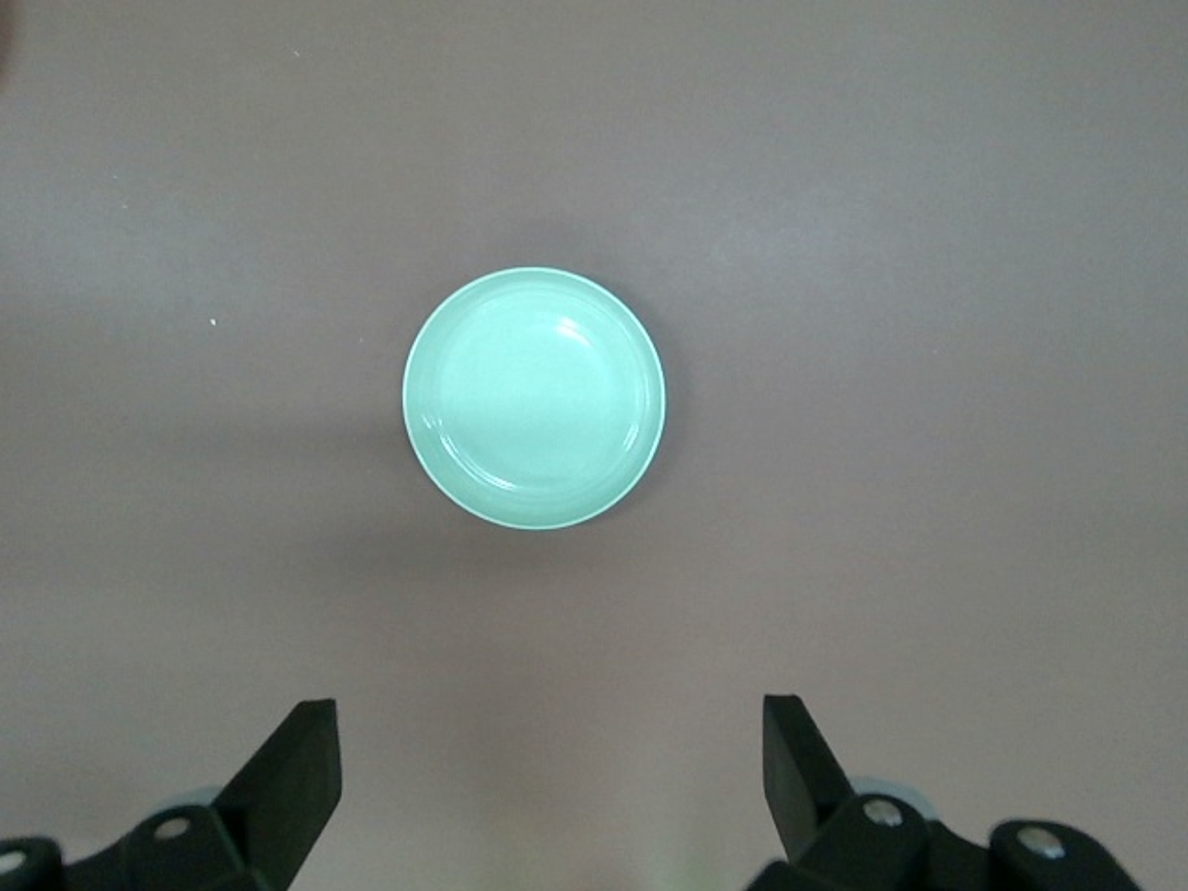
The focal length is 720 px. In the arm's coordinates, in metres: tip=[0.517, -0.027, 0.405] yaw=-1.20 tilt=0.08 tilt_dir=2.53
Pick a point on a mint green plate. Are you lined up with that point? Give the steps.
Mint green plate: at (533, 379)
Going straight down, the gripper lands at: (614, 442)
Offset right in the picture ≈ -0.063 m
Offset up in the picture ≈ 0.049 m
Picture right, in the arm's axes = (cos(yaw), sin(yaw)) = (cos(-1.20), sin(-1.20)) = (0.362, -0.932)
Picture up, in the arm's axes = (-sin(yaw), cos(yaw)) = (0.932, 0.362)
Move = offset right × picture right + offset up × picture up = -0.063 × (0.362, -0.932) + 0.049 × (0.932, 0.362) = (0.023, 0.076) m
Target = tip + move = (0.517, -0.027) + (0.023, 0.076) = (0.540, 0.049) m
Length of the move = √(0.023² + 0.076²) = 0.079 m
Lined up (within 0.02 m)? 0.079 ≥ 0.02, so no
